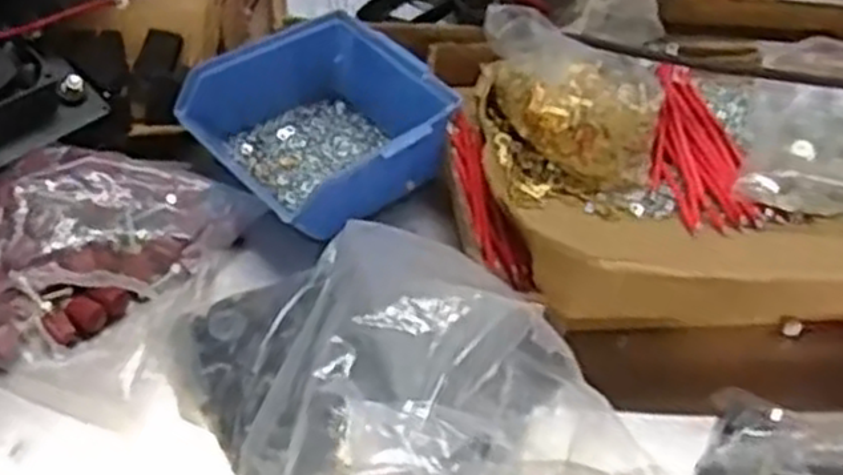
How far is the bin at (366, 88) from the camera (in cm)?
57.2
